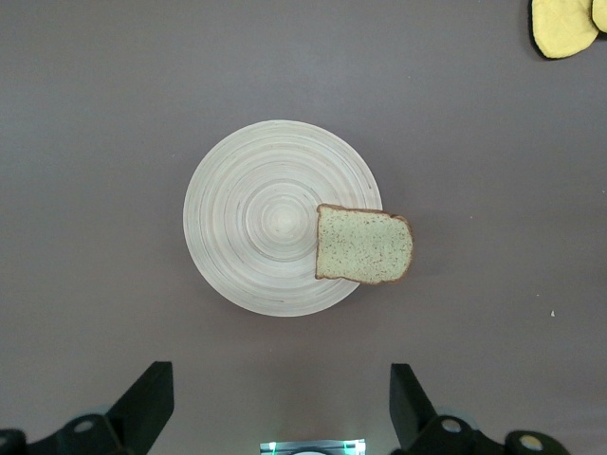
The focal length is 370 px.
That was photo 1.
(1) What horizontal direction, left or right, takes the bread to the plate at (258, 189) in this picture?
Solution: left
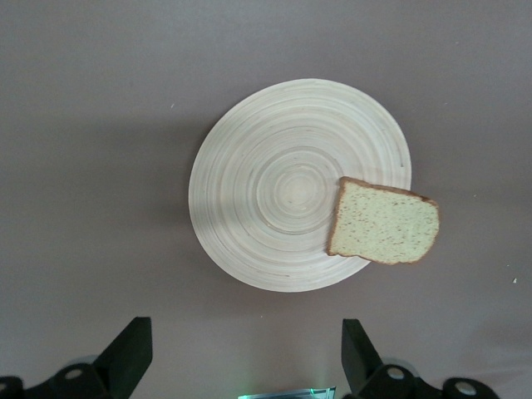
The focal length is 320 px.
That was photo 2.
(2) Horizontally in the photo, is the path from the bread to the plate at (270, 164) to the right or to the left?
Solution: left
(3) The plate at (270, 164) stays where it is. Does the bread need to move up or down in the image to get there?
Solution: up
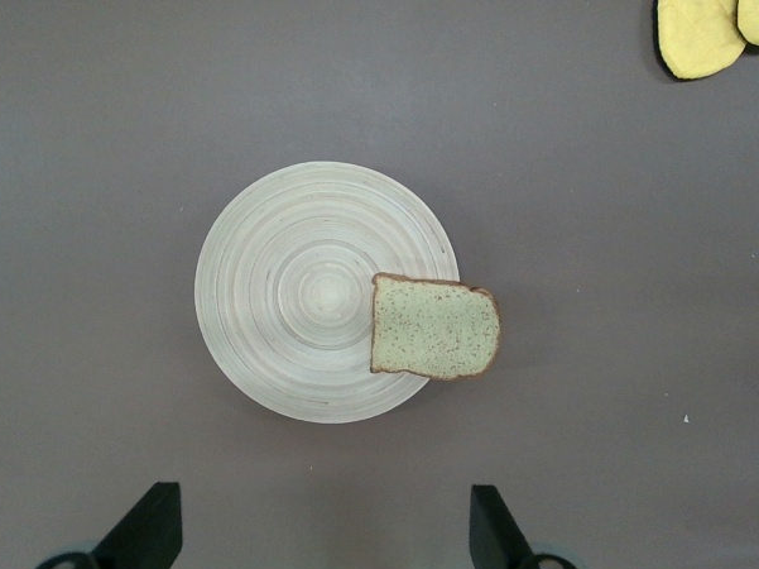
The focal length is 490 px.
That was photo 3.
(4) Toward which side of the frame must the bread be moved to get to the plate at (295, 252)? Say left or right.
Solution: left
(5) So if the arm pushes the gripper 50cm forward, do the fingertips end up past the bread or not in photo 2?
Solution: yes
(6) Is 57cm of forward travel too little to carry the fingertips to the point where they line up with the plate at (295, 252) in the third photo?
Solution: no
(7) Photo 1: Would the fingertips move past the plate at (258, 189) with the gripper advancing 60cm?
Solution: yes
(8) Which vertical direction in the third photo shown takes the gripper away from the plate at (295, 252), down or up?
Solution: down
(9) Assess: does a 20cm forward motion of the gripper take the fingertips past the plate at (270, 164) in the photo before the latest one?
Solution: no
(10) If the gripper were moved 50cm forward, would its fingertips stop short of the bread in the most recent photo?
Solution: no
